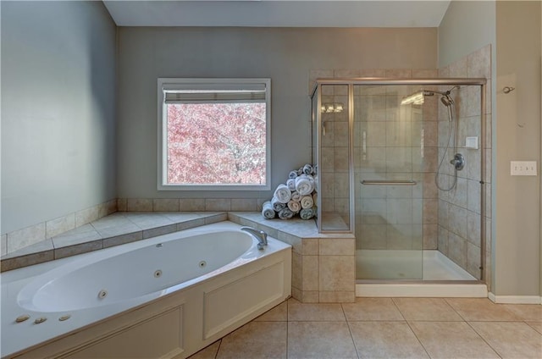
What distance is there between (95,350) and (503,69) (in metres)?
3.28

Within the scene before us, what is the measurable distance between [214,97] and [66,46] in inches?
53.5

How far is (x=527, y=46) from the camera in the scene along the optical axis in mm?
2035

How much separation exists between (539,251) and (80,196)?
398 centimetres

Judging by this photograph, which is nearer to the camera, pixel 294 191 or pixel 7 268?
pixel 7 268

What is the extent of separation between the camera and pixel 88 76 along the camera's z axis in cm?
246

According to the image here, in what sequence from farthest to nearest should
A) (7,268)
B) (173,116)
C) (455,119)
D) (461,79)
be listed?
(173,116)
(455,119)
(461,79)
(7,268)

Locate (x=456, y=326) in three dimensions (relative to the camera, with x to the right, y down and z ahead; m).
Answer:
(1.29, 1.03, 1.79)

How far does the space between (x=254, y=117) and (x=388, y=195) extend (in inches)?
68.4

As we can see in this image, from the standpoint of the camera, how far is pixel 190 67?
2963 millimetres

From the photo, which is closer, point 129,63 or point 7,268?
point 7,268

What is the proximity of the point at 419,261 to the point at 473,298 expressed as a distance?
55 cm

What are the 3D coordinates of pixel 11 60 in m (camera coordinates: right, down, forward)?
(-1.72, -0.79, 1.70)

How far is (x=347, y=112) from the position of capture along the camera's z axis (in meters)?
2.35

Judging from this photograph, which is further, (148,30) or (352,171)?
(148,30)

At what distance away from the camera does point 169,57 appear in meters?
2.96

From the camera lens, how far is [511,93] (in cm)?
205

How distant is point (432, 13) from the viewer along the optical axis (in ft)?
9.12

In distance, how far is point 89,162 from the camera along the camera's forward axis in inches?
98.7

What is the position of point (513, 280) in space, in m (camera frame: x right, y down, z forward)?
(1.96, 0.82, 2.07)

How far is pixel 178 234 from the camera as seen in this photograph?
2.45 metres

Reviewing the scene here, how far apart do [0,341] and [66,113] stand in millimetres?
1826

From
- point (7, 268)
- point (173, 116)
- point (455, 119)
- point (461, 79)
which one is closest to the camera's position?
point (7, 268)
